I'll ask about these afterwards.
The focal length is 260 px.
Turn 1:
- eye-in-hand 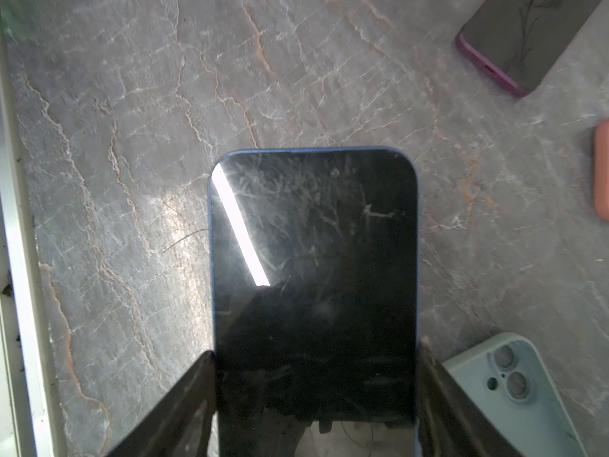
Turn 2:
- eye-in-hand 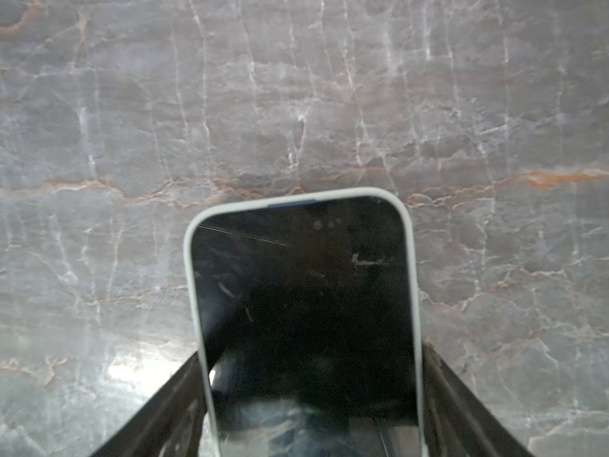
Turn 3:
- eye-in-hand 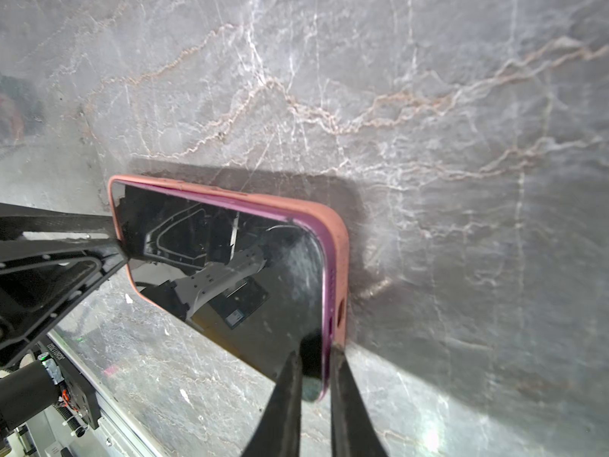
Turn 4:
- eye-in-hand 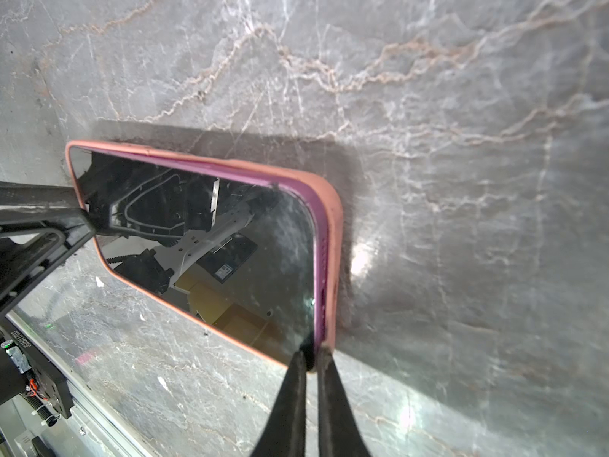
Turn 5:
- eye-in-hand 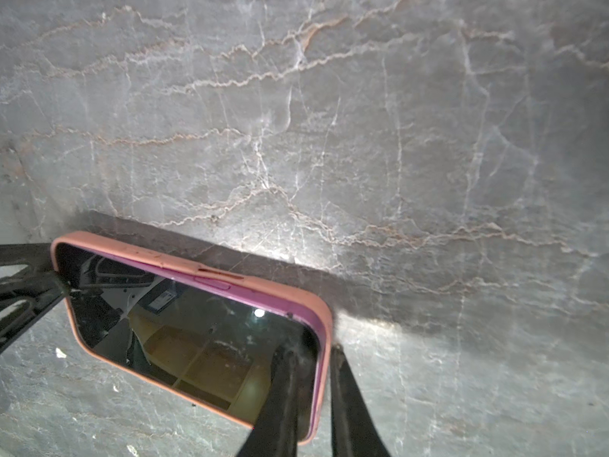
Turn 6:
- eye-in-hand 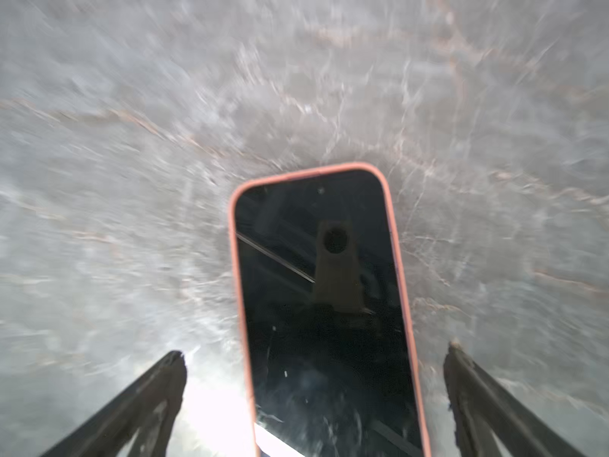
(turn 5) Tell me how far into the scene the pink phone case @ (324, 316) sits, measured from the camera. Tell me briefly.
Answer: 10.7 centimetres from the camera.
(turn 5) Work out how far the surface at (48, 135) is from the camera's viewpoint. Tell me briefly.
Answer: 13.7 centimetres.
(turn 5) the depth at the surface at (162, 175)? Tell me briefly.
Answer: Depth: 12.2 centimetres.
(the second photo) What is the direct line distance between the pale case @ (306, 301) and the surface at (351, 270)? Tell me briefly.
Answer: approx 1.8 centimetres
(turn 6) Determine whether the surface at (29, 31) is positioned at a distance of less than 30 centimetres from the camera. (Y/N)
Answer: Y.
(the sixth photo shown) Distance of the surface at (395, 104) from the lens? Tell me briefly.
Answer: Around 12.1 centimetres.
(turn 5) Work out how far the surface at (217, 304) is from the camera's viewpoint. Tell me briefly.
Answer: It's 12.1 centimetres away.
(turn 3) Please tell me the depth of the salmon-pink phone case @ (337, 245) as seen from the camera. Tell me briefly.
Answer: Somewhere near 8.8 centimetres.
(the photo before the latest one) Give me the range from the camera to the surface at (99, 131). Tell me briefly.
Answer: Estimated at 12.6 centimetres.
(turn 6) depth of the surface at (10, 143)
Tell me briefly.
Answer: Around 13.9 centimetres.
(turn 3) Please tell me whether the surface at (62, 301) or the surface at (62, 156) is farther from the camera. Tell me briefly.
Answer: The surface at (62, 156) is deeper.
